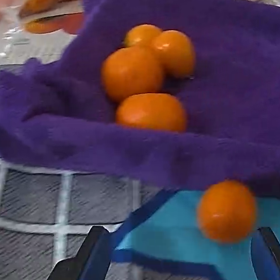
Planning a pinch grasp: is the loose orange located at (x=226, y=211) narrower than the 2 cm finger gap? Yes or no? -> No.
